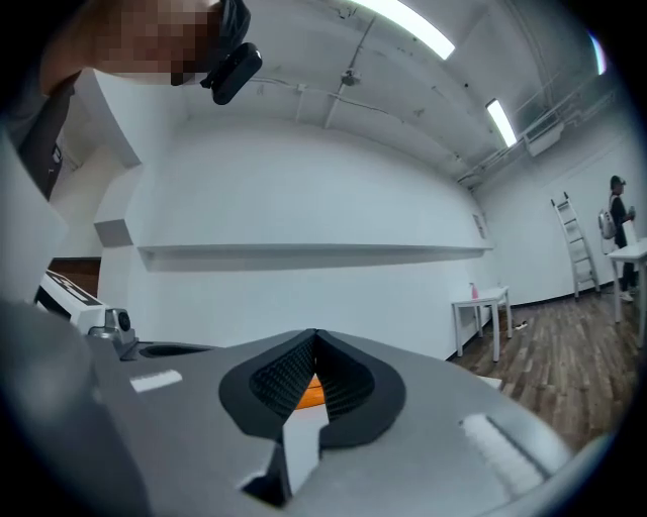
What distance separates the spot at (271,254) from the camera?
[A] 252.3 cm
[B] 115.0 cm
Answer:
B
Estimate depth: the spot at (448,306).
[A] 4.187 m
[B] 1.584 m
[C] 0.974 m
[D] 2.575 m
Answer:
B
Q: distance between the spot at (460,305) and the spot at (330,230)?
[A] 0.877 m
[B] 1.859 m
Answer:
B
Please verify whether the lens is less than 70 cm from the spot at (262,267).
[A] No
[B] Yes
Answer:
A
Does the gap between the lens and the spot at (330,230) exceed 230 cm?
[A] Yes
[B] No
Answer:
B
